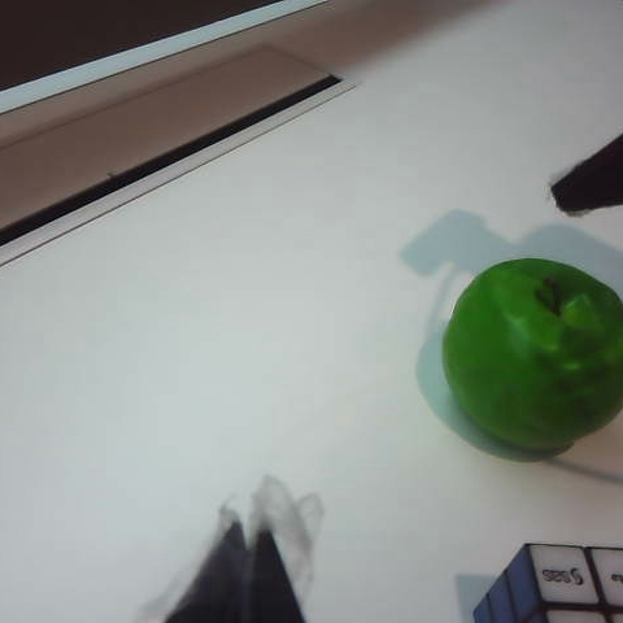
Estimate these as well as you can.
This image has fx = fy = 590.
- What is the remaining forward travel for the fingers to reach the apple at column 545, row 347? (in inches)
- 5.0 in.
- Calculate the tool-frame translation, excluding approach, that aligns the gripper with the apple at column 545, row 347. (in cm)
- Move the gripper 10.0 cm to the right and 4.2 cm down.
